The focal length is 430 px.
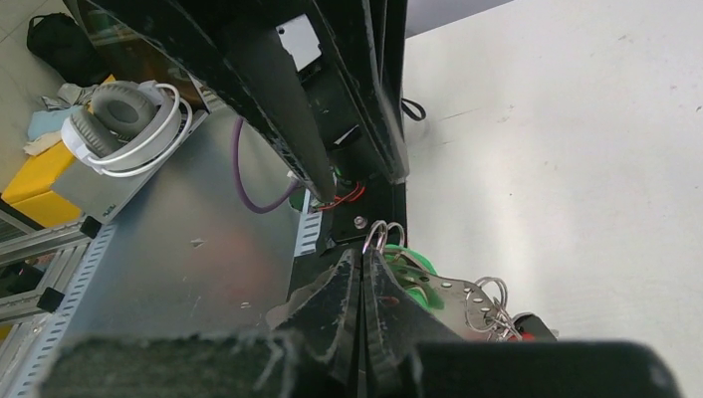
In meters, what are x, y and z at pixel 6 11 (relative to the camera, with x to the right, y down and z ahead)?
(-1.841, -1.001, 2.367)

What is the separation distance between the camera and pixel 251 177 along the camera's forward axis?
58.6cm

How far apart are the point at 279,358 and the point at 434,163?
0.437m

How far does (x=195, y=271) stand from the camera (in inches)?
20.28

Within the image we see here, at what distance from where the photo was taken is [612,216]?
335 millimetres

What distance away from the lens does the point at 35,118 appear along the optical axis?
2.355 metres

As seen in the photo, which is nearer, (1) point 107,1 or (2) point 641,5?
(1) point 107,1

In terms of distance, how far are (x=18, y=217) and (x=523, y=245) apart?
2.611 meters

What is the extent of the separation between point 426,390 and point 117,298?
0.609 metres

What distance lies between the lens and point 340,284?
0.108 metres

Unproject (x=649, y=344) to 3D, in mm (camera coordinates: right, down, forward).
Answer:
(195, 95, 269)

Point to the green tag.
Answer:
(426, 262)

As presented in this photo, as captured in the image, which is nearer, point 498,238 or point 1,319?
point 498,238

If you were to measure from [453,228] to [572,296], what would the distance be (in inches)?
4.63

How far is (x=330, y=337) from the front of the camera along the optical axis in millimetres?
74

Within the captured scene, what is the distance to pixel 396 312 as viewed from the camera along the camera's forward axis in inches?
3.48

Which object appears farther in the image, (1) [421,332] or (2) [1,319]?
(2) [1,319]

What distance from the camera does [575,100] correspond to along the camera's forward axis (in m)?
0.427
